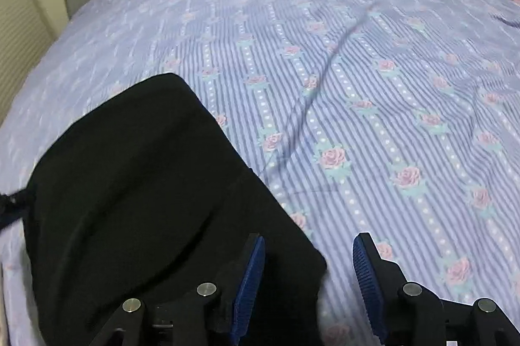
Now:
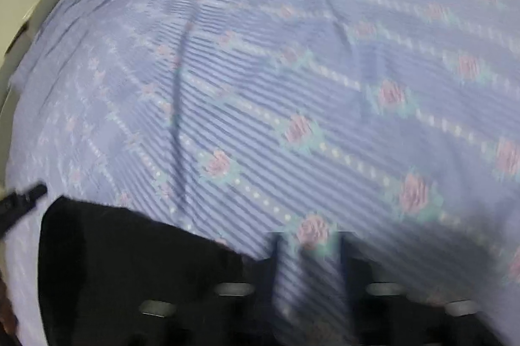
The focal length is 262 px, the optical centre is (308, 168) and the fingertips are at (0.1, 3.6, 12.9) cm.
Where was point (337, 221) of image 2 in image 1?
[400, 258]
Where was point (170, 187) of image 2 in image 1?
[281, 146]
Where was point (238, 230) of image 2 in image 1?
[321, 217]
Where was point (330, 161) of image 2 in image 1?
[419, 214]
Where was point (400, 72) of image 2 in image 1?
[493, 186]
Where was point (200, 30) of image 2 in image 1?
[363, 38]
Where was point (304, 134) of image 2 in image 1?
[412, 183]
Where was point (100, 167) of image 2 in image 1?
[206, 76]
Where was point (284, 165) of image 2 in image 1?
[384, 193]
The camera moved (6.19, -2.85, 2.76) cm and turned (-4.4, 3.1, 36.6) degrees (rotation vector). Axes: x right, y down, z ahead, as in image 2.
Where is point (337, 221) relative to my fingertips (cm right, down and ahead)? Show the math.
Match in image 1: (400, 258)
Lens distortion: too large to triangulate
Estimated depth ~ 15.0 cm
Right of the camera = (x - centre x) * depth / focal length = (337 - 308) * 15.0 / 262 = 1.7 cm
Down from the camera = (y - centre y) * depth / focal length = (221 - 168) * 15.0 / 262 = 3.0 cm
From the fingertips = (right, down, depth) - fingertips = (1.7, 3.0, 15.0) - (0.1, 3.6, 12.9) = (1.6, -0.6, 2.1) cm
Between the fingers? no
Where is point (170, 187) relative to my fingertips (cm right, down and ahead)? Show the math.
Match in image 1: (281, 146)
Lens distortion: too large to triangulate
Estimated depth ~ 19.3 cm
Right of the camera ~ -11.3 cm
Down from the camera ~ 1.6 cm
From the fingertips = (right, down, depth) - fingertips = (-11.3, 1.6, 19.3) - (0.1, 3.6, 12.9) = (-11.4, -2.0, 6.4) cm
Between the fingers? no
